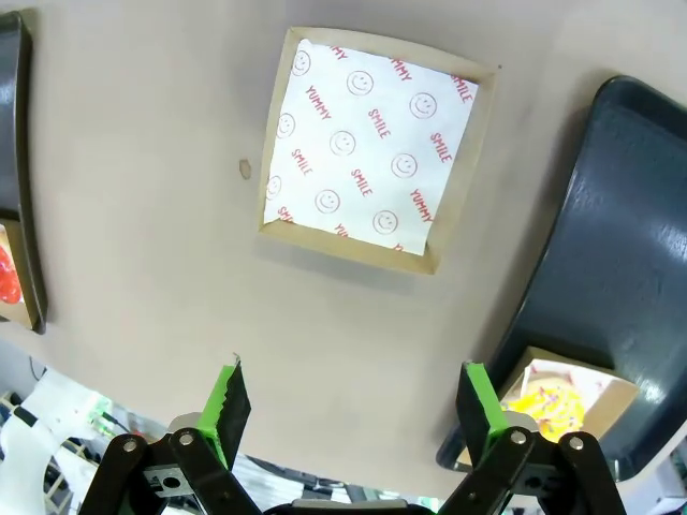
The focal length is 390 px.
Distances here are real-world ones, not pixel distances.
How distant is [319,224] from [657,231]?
10.85 inches

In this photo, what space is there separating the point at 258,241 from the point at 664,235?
0.340 m

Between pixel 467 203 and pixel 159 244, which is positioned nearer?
pixel 467 203

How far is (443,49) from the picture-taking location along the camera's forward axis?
0.225 metres

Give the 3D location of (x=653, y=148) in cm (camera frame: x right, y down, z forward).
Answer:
(23.2, -9.0, 21.7)

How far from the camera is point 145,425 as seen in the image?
0.697 m

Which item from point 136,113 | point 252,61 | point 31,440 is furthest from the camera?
point 31,440

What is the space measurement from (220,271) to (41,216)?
9.28 inches

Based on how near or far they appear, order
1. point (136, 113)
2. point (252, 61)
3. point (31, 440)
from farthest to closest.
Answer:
point (31, 440)
point (136, 113)
point (252, 61)

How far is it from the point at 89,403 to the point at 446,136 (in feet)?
2.499

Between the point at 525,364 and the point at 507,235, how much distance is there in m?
0.105

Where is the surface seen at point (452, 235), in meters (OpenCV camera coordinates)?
(0.075, -0.023, 0.263)

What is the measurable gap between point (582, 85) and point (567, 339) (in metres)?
0.209

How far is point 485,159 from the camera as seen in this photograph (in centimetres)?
25.4

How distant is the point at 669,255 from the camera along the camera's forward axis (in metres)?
0.249

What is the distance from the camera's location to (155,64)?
25.4 centimetres

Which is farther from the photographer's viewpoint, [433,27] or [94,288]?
[94,288]

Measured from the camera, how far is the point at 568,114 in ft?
0.748

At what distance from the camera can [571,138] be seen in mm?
235

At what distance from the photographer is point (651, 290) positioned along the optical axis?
0.265 metres

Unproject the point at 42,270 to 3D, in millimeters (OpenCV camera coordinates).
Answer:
(-366, 3, 371)

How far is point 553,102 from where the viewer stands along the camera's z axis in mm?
227

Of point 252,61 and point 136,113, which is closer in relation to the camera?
point 252,61
